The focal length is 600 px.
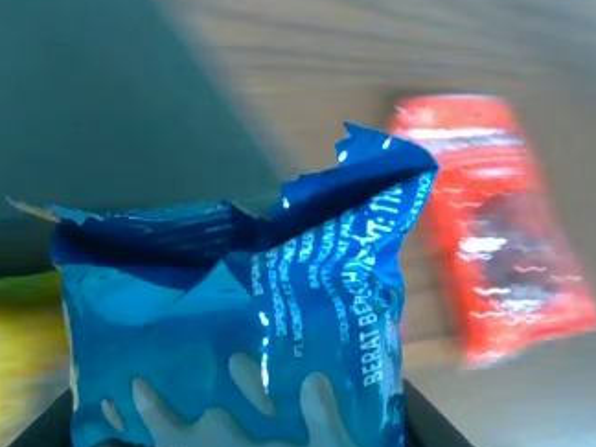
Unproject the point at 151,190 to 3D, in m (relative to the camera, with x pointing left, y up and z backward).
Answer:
(0.074, 0.017, -0.293)

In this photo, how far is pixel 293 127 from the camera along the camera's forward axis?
35.7 cm

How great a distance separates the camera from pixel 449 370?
0.37 m

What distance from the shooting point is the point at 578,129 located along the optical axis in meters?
0.52

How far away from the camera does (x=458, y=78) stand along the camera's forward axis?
0.46 meters

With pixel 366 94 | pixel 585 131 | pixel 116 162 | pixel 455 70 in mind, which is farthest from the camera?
pixel 585 131

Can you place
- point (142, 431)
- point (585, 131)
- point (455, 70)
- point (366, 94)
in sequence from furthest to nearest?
point (585, 131), point (455, 70), point (366, 94), point (142, 431)

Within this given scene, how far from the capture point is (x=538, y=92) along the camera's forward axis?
19.88 inches

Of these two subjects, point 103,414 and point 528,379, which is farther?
point 528,379

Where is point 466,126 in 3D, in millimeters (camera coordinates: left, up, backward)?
(-109, 65, -405)

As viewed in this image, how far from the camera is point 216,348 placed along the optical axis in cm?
6.6

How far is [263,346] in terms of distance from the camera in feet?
0.22

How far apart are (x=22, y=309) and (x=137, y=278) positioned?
165 millimetres

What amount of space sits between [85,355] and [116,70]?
0.26 meters

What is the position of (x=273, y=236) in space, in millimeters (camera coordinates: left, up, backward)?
(3, -2, -74)

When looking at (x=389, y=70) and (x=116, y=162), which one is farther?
(x=389, y=70)

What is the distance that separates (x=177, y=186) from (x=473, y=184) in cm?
18.9

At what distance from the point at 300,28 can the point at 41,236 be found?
0.22m

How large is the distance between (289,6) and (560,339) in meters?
0.29

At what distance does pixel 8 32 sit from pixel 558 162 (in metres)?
0.41

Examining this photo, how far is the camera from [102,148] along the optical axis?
0.935 ft

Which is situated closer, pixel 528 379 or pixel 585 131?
pixel 528 379

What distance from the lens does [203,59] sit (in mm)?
336
